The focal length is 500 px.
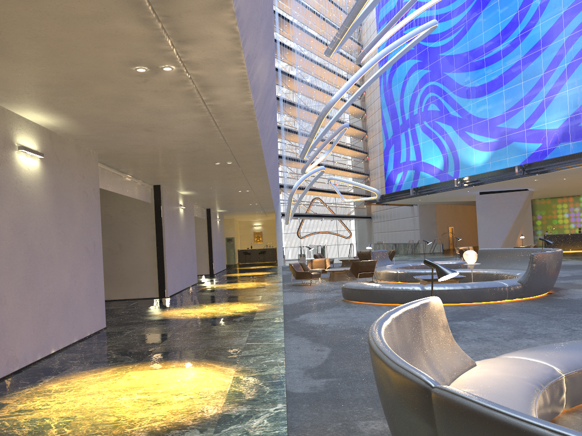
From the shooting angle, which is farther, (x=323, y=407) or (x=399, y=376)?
(x=323, y=407)

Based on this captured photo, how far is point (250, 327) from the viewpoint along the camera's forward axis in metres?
9.12

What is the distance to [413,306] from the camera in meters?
3.78

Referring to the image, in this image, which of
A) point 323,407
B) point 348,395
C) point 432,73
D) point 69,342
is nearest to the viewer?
point 323,407

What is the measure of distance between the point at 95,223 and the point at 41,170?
85.9 inches

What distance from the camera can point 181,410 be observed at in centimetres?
466

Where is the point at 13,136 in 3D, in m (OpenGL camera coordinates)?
(-3.72, 1.32, -6.75)

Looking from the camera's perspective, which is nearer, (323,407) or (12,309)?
(323,407)

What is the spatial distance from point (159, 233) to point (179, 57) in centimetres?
1056

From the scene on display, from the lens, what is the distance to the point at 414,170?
3719 centimetres

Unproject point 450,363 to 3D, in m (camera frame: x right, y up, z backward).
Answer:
(1.25, -1.00, -3.94)

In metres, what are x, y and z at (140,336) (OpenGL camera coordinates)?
(-2.59, -1.76, -8.69)

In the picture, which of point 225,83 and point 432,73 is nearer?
point 225,83

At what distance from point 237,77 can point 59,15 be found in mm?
2181

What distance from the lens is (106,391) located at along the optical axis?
5423 millimetres

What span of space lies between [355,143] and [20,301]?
175 feet

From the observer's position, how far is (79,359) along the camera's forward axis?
7.14 metres

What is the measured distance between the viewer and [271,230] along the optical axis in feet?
141

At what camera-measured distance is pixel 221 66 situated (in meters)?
5.49

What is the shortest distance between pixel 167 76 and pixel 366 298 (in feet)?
23.5

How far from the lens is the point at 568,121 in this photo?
2427cm

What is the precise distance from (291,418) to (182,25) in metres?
3.54

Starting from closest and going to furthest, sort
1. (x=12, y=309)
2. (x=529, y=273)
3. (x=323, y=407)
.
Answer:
(x=323, y=407)
(x=12, y=309)
(x=529, y=273)
